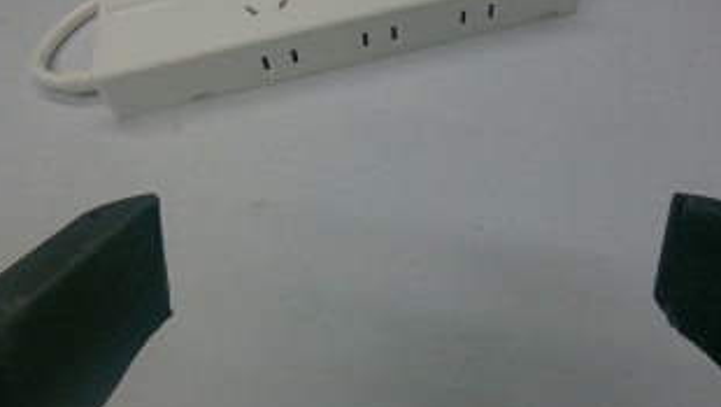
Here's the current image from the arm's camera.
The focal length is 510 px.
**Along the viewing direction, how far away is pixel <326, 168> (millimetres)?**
191

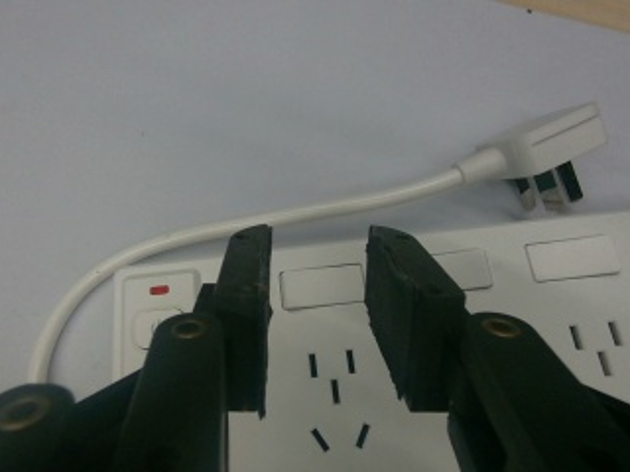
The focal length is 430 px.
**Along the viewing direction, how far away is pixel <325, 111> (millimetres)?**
203

